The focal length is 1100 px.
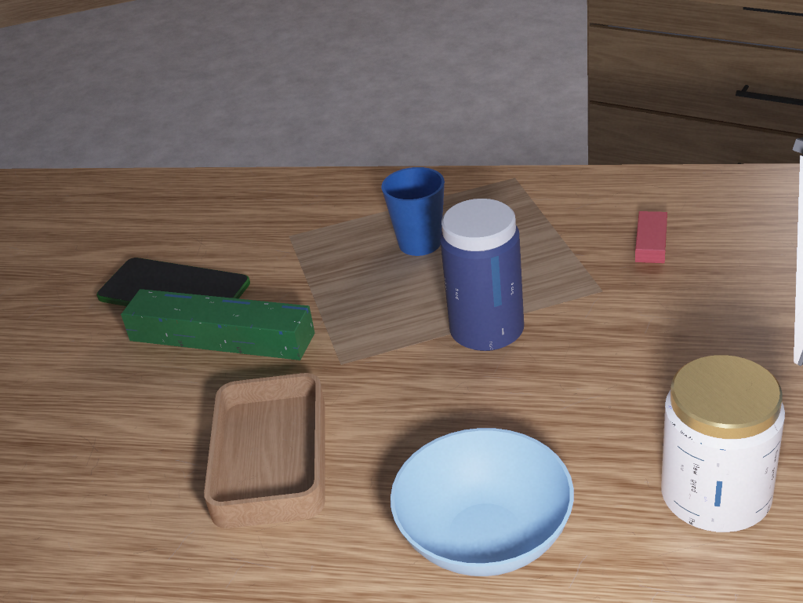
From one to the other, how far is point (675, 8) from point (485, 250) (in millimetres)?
1238

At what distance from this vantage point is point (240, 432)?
1.007 metres

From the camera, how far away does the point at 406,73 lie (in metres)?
3.202

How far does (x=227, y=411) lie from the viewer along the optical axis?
103.1 centimetres

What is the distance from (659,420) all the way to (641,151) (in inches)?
54.30

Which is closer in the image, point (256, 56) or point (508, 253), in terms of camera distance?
point (508, 253)

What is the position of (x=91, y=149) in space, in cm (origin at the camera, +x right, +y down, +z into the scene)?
(-85.8, -42.0, 304.4)

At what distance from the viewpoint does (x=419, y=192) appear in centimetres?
120.9

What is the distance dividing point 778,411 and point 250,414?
0.471 metres

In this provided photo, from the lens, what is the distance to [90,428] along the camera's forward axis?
1.038m

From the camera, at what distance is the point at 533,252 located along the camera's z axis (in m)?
1.182

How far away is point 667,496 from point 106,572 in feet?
1.503

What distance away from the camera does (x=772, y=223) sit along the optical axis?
1.177m

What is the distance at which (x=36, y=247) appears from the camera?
1.298 meters

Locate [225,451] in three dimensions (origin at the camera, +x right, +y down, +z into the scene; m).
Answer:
(-0.158, 0.135, 0.989)

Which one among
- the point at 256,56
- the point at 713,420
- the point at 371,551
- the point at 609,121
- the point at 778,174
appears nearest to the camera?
the point at 713,420

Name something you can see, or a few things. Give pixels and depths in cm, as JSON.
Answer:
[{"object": "cup", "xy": [417, 213], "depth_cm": 115.8}, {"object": "jar", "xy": [721, 443], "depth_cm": 80.2}]

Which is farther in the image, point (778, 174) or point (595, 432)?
point (778, 174)
